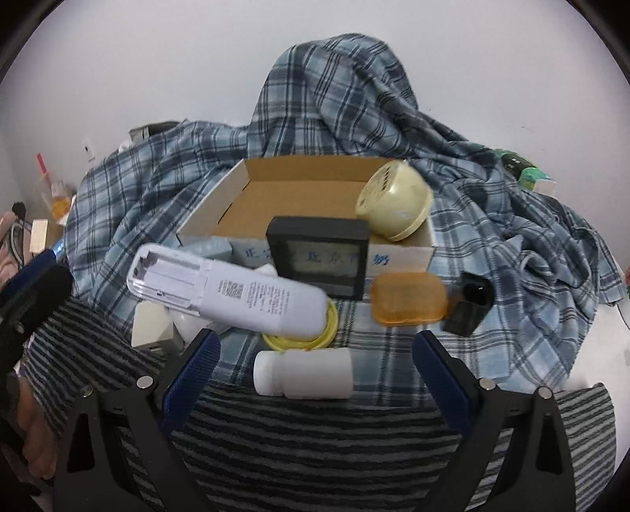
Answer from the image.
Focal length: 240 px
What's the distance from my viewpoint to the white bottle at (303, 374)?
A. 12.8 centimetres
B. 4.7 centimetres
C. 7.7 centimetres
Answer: A
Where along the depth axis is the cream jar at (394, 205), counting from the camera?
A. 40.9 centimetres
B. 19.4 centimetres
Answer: B
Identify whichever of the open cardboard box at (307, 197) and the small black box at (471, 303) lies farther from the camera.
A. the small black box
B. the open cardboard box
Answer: B
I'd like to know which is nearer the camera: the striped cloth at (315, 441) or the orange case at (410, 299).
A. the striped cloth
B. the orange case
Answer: A
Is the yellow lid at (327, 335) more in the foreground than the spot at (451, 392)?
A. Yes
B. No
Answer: B
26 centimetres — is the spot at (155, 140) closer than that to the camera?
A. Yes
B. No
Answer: B
